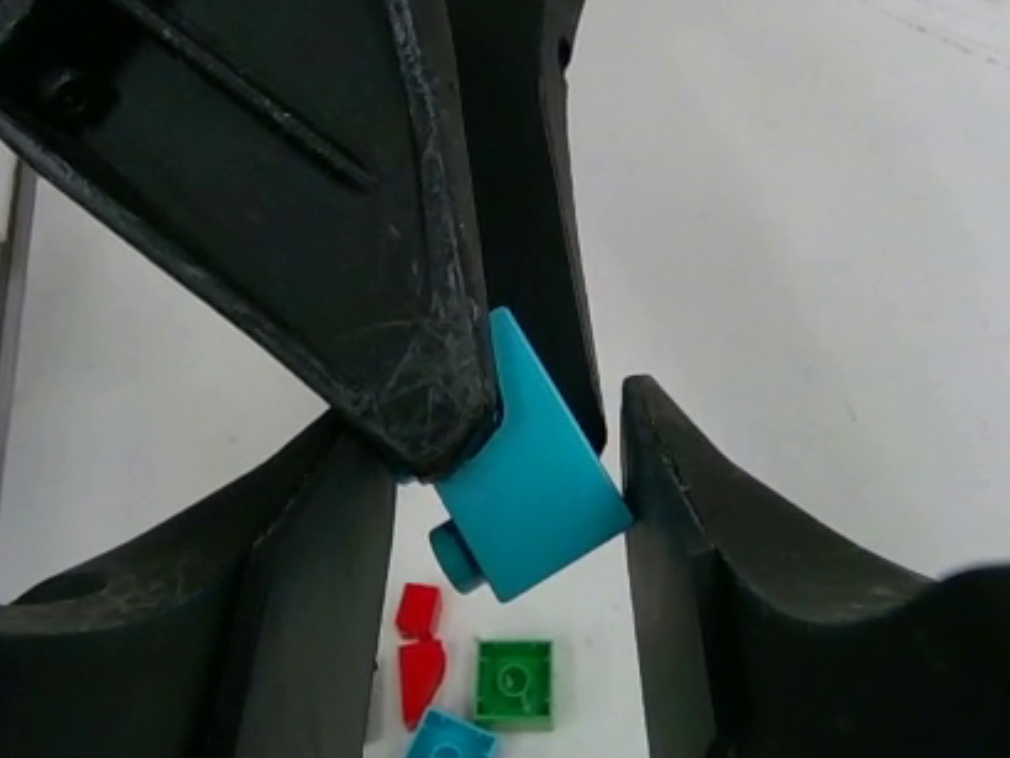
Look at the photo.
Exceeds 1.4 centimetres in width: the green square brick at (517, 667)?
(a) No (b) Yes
b
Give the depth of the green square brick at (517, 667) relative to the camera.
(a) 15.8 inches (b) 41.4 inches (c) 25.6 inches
a
